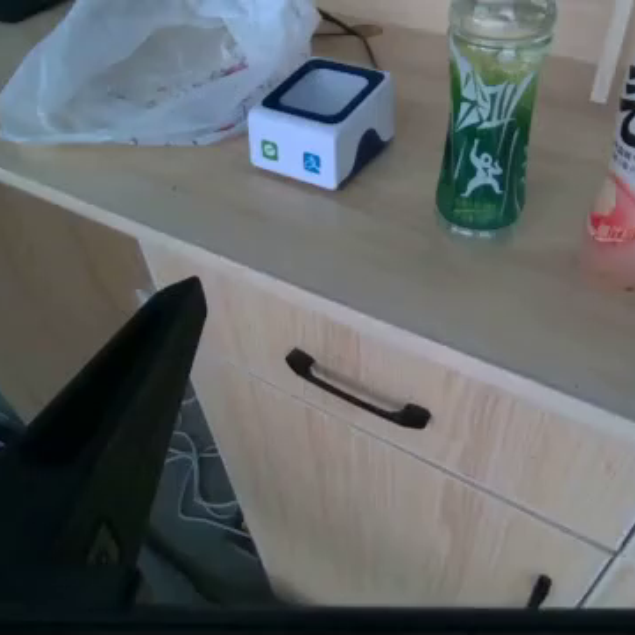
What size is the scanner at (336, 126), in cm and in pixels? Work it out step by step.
Actual size ≈ 13.5 cm
Opposite edges: (251, 108), (392, 138)
Size in pixels = sqrt((392 - 251)^2 + (138 - 108)^2) = 144 px
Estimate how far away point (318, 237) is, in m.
0.49
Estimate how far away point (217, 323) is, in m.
0.53
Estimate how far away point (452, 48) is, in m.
0.36
